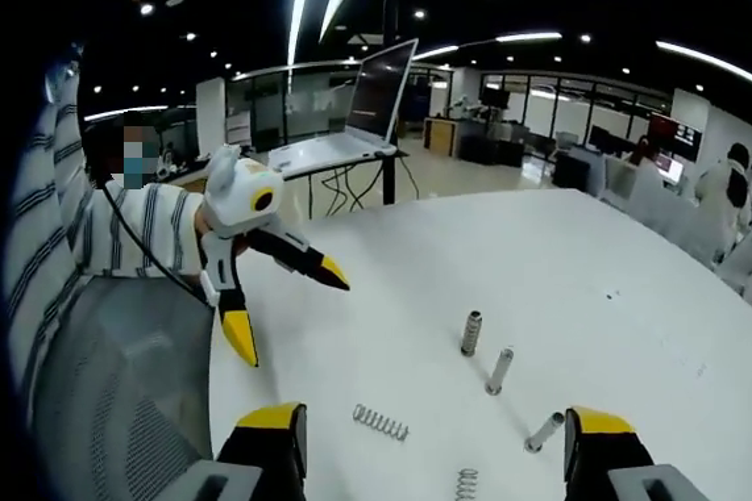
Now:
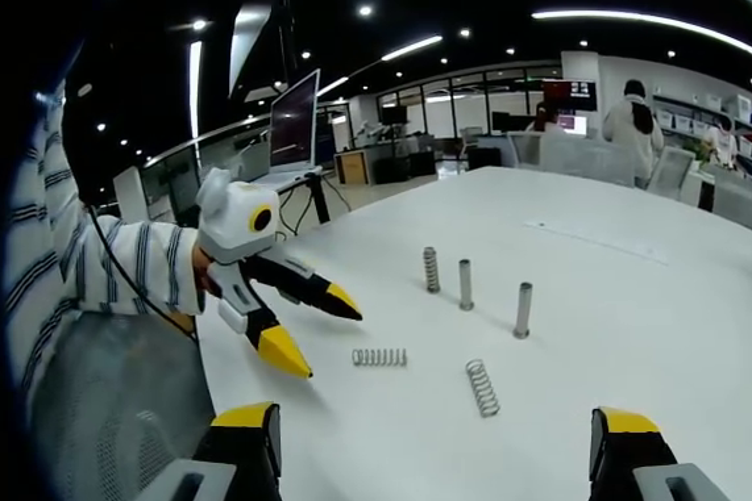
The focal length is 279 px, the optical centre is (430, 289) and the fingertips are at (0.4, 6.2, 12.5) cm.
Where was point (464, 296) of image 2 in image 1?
[495, 377]
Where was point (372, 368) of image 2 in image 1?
[368, 428]
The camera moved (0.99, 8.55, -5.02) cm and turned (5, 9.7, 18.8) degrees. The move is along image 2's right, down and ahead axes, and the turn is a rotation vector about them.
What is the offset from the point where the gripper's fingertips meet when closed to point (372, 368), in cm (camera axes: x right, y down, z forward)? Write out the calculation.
In image 1: (368, 428)
Lens distortion: too large to triangulate
Depth by eye: about 25.3 cm
Right of the camera: about -5.5 cm
Down from the camera: about 7.5 cm
Offset = (right, down, depth) - fingertips = (-5.5, 7.5, 25.3) - (0.4, 6.2, 12.5) = (-5.9, 1.3, 12.8) cm
Would the fingertips close on that exact spot? no
